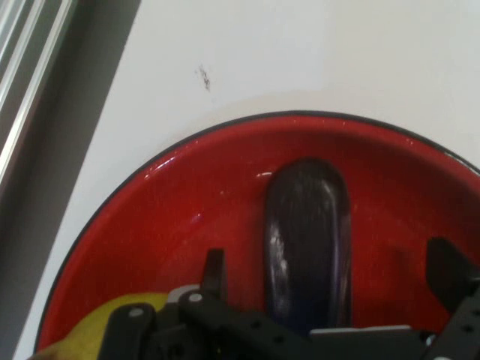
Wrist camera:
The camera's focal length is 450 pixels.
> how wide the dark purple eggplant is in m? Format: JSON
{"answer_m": 0.039}
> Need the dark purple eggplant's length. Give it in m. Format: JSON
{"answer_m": 0.080}
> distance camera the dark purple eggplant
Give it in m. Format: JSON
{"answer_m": 0.210}
